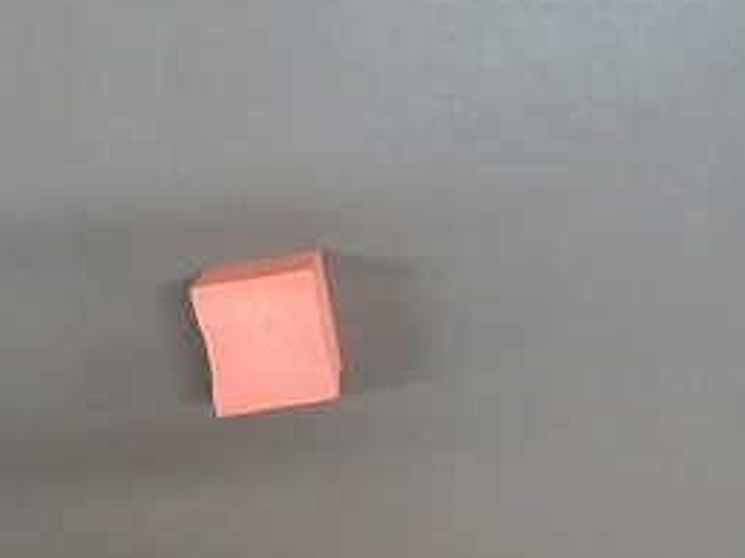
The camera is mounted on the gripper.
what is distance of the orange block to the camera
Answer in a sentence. That's 51.4 cm.
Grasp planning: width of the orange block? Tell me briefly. Something like 5.9 cm.
